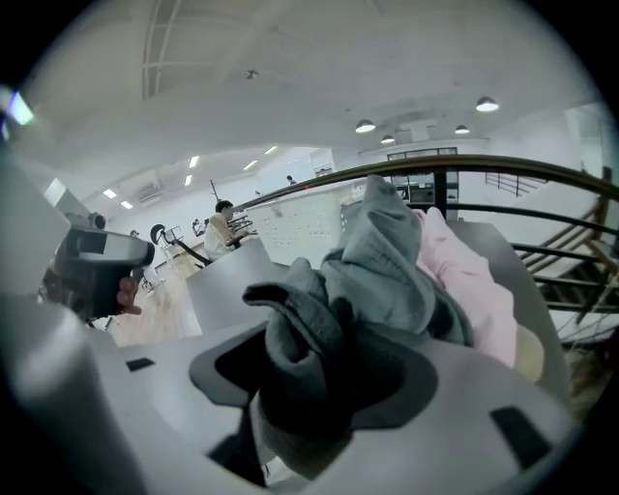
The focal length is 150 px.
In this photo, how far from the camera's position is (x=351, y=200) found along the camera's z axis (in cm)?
32.1

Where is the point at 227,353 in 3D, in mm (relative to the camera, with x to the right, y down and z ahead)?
(-40, 49, 56)

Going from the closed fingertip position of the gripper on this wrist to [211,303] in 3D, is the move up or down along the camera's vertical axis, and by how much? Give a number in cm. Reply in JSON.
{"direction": "down", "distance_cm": 10.9}

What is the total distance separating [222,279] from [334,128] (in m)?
5.173

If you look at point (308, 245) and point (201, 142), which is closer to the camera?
point (308, 245)

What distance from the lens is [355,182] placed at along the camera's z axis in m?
0.302

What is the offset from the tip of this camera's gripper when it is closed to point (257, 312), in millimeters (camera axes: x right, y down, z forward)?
(-117, 91, 207)

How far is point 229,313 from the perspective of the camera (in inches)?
12.97

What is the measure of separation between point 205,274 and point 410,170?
3.624 feet

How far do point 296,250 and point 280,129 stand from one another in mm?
3688

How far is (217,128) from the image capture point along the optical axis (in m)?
1.909

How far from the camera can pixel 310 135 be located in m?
3.373

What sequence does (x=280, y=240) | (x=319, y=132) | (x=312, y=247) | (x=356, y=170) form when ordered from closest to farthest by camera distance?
(x=312, y=247), (x=280, y=240), (x=356, y=170), (x=319, y=132)

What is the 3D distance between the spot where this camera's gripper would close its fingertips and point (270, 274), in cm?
38.1

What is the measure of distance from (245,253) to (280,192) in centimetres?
67.5

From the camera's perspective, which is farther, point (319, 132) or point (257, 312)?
point (319, 132)

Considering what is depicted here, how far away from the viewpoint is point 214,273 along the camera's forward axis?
603mm

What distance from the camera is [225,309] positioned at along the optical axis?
34.5 cm

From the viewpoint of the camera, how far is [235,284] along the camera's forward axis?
0.457 meters

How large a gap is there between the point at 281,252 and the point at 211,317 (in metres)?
0.278

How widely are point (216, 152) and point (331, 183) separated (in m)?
2.661

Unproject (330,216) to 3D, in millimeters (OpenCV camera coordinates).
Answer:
(38, -68, 282)

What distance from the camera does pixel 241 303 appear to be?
0.358 metres

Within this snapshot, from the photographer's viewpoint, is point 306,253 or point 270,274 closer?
point 306,253

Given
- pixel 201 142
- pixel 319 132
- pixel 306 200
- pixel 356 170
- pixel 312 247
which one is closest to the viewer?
pixel 306 200

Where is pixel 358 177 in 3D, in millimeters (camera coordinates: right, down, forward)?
(261, -407, 741)

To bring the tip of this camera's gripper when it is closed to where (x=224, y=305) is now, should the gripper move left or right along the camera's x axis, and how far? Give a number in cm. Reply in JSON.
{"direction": "left", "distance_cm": 23.8}
